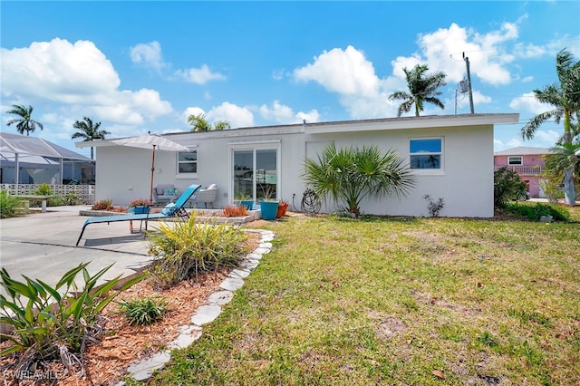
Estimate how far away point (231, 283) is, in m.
3.770
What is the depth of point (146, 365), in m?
2.207
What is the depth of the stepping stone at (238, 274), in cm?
411.1
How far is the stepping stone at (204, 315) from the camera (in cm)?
302.1
